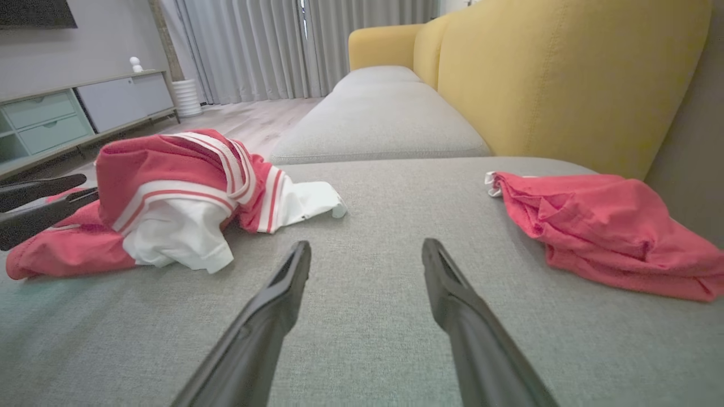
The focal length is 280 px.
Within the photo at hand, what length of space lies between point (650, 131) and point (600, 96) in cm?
14.5

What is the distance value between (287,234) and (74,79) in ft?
10.004

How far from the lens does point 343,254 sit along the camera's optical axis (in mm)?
262

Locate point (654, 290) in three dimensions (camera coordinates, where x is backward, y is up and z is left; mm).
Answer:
(-209, -51, -231)

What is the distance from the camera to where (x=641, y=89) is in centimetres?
48.8

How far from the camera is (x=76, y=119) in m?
1.796

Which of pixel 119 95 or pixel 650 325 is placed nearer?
pixel 650 325

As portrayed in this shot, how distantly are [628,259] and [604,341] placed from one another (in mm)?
73

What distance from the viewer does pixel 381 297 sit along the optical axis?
0.732ft

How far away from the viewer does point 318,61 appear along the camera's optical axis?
339.4cm

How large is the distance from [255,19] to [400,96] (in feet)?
10.582

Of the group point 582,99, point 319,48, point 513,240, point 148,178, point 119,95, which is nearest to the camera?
point 148,178

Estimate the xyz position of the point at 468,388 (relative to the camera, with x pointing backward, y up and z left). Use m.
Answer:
(-0.067, -0.040, -0.026)

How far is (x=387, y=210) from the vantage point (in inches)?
12.68

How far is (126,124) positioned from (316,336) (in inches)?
112.63

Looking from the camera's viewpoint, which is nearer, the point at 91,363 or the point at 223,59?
the point at 91,363

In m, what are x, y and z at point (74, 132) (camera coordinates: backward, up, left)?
(-1.792, 0.630, 1.946)

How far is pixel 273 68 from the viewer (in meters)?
3.456

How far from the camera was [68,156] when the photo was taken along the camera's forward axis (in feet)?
6.677

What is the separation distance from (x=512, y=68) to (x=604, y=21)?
0.560 feet

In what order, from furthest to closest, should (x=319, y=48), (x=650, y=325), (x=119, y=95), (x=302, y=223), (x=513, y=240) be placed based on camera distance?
(x=319, y=48) > (x=119, y=95) > (x=302, y=223) > (x=513, y=240) > (x=650, y=325)

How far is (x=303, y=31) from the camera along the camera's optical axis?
3.234 meters

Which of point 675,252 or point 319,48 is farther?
point 319,48
